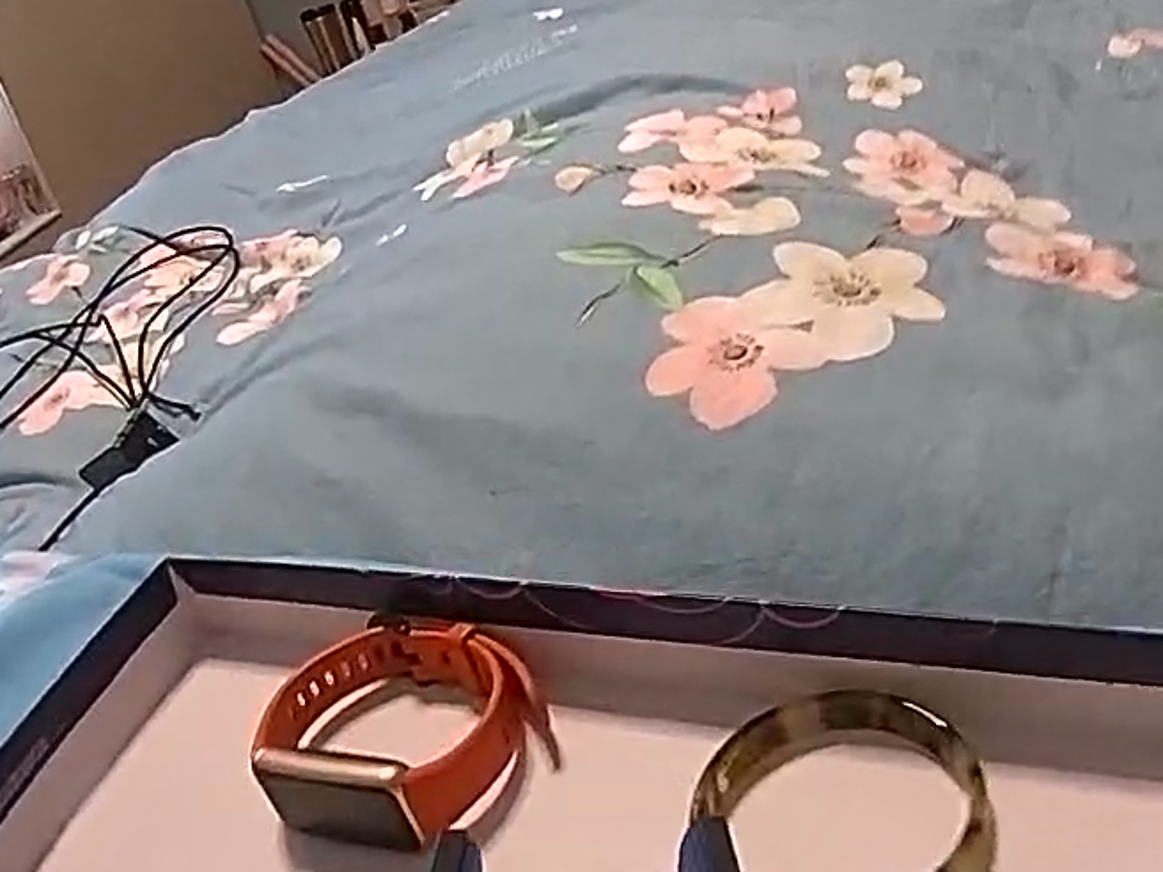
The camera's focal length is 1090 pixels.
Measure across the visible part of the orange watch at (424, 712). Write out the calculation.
Actual size ≈ 7.0 cm
Edges: (279, 816), (513, 650)
Size in pixels = √((513 - 279)² + (816 - 650)²) = 287 px
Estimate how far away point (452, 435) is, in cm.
50.0
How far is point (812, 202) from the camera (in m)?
0.576
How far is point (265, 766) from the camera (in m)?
0.246
